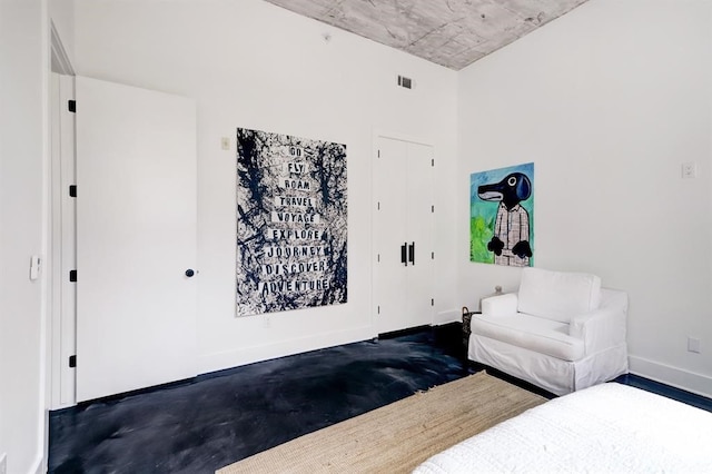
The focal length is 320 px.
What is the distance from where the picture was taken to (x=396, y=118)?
14.2ft

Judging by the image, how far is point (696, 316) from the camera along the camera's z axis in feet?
8.94

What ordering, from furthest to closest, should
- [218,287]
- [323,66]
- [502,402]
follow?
[323,66] → [218,287] → [502,402]

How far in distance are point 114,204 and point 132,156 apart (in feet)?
1.37

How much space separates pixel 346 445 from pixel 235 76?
11.0 feet

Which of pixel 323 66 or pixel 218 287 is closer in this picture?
pixel 218 287

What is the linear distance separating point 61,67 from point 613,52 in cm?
486

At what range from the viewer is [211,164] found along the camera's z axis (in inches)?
123

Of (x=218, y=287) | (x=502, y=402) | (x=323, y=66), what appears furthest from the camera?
(x=323, y=66)

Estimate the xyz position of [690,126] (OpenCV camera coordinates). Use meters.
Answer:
(2.83, -0.94, 2.75)

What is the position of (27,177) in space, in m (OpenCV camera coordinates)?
(-1.59, -0.29, 1.57)

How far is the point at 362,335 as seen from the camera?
13.1ft

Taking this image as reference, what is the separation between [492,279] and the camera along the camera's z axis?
14.4 feet

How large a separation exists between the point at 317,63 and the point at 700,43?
348cm

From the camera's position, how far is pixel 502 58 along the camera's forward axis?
426 cm

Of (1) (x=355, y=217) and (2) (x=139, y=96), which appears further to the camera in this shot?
(1) (x=355, y=217)

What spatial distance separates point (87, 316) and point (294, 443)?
6.22 feet

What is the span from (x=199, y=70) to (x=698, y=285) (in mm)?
4790

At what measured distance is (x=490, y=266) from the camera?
4.41 m

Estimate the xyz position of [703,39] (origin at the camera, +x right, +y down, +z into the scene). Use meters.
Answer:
(2.88, -1.64, 2.69)

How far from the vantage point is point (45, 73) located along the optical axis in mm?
1775

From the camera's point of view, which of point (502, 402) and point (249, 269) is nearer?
point (502, 402)

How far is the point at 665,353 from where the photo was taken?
113 inches
